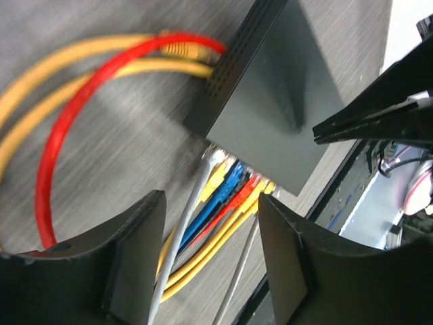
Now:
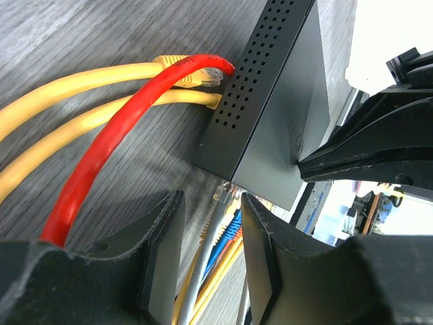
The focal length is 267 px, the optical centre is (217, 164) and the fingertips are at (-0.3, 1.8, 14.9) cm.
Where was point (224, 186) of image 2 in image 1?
[211, 149]
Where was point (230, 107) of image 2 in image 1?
[216, 80]
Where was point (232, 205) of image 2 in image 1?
[220, 167]
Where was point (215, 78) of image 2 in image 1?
[211, 55]
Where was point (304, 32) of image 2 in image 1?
[283, 18]
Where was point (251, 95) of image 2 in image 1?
[232, 71]
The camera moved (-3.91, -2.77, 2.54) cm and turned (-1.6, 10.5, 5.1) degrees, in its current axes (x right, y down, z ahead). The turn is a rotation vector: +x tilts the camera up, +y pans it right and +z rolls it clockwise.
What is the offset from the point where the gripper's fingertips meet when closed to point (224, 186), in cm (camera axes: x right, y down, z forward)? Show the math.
In image 1: (211, 149)
Lens distortion: small
Without the rotation = (211, 149) rotated by (1.6, -10.5, -5.1) degrees = (160, 144)
Parallax in x = 160 − 224 = -64 px
Pixels from centre = 160 − 217 = -57 px
Depth = (focal length × move right − pixels from centre × move ahead) / parallax = (267 × (-3.91) − (-57) × 2.54) / (-64) = (-1043.97 − (-144.78)) / (-64) = -899.19 / (-64) = 14.0 cm
Right of the camera = (x − centre x) × depth / focal length = (224 − 217) × 14.0 / 267 = 0.4 cm
Down from the camera = (y − centre y) × depth / focal length = (186 − 164) × 14.0 / 267 = 1.2 cm
From the fingertips = (right, down, depth) − fingertips = (0.4, 1.2, 14.0) − (-0.3, 1.8, 14.9) = (0.7, -0.6, -0.9) cm
Between the fingers? maybe
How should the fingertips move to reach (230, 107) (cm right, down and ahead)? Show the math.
In image 1: (216, 80)
Lens distortion: small
Without the rotation = (216, 80) rotated by (1.6, -10.5, -5.1) degrees = (158, 73)
Parallax in x = 158 − 230 = -72 px
Pixels from centre = 158 − 217 = -59 px
Depth = (focal length × move right − pixels from centre × move ahead) / parallax = (267 × (-3.91) − (-59) × 2.54) / (-72) = (-1043.97 − (-149.86)) / (-72) = -894.11 / (-72) = 12.4 cm
Right of the camera = (x − centre x) × depth / focal length = (230 − 217) × 12.4 / 267 = 0.6 cm
Down from the camera = (y − centre y) × depth / focal length = (107 − 164) × 12.4 / 267 = -2.6 cm
From the fingertips = (right, down, depth) − fingertips = (0.6, -2.6, 12.4) − (-0.3, 1.8, 14.9) = (0.9, -4.4, -2.5) cm
Between the fingers? no
